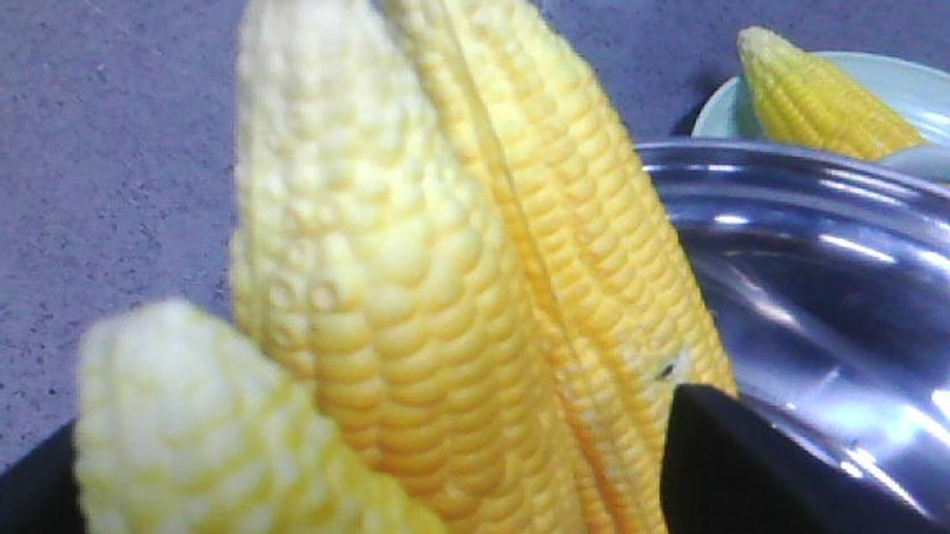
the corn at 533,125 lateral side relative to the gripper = right
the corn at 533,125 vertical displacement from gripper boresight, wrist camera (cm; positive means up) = 3.9
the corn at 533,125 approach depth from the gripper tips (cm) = 3.3
